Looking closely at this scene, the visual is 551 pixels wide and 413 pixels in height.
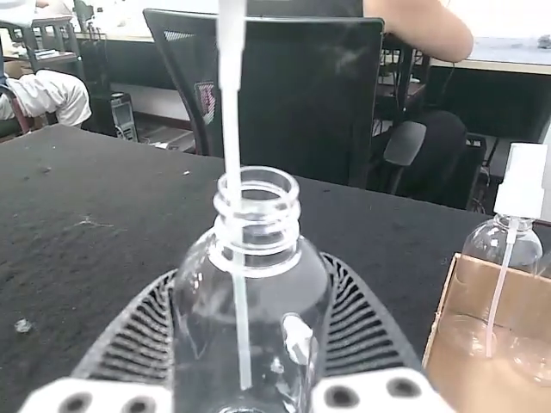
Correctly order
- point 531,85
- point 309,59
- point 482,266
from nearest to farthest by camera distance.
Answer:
point 482,266, point 309,59, point 531,85

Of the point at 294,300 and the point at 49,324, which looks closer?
the point at 294,300

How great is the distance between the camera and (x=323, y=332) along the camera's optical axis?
0.100 meters

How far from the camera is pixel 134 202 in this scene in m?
0.507

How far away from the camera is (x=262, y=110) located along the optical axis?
0.716 metres

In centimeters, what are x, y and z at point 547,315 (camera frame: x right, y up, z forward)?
(19.7, -8.0, 27.8)

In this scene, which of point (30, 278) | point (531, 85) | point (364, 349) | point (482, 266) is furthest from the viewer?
point (531, 85)

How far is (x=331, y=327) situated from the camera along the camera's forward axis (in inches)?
3.93

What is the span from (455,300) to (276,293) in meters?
0.255

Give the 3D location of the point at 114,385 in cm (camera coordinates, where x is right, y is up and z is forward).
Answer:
(-3.1, -3.6, 7.7)

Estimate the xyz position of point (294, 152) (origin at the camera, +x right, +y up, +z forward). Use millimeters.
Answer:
(45, 96, 746)

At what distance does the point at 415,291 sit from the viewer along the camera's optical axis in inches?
13.88

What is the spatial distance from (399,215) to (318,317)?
1.245ft

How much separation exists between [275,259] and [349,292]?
0.96 inches

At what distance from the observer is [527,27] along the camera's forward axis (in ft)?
4.308

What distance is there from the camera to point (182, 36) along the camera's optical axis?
0.763 m

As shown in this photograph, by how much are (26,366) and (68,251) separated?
0.145m

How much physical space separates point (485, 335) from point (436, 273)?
0.084 metres

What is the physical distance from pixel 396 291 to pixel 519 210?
0.145 m

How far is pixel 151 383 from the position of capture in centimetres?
8.5

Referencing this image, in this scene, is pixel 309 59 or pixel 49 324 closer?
pixel 49 324

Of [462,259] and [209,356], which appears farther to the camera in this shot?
[462,259]

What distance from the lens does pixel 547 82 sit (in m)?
1.223
